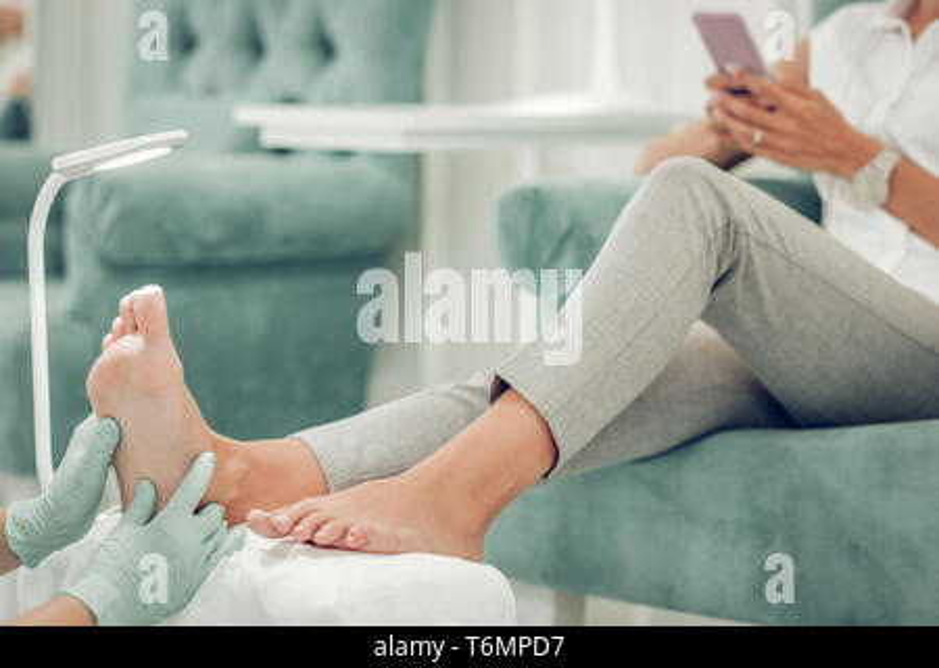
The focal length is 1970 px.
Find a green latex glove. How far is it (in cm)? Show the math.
Position in the image: (157, 554)
Endpoints: (97, 618), (213, 456)
Span in the image = √((213 − 97)² + (618 − 456)²) = 199 px
Physical span ≈ 19.0 cm
Distance = focal length × physical span / span in the image = 1970 × 19.0 / 199 = 188.1 cm
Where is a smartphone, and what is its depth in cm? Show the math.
Position in the image: (731, 42)
Endpoints: (704, 13), (760, 76)
Span in the image = √((760 − 704)² + (76 − 13)²) = 84 px
Physical span ≈ 10.9 cm
Distance = focal length × physical span / span in the image = 1970 × 10.9 / 84 = 255.6 cm
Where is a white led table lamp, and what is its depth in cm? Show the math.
Position in the image: (36, 255)
Endpoints: (40, 481), (111, 142)
Span in the image = √((111 − 40)² + (481 − 142)²) = 346 px
Physical span ≈ 33.4 cm
Distance = focal length × physical span / span in the image = 1970 × 33.4 / 346 = 190.2 cm
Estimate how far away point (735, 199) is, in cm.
216.0
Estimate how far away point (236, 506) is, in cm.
202.2
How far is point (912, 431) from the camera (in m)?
2.142
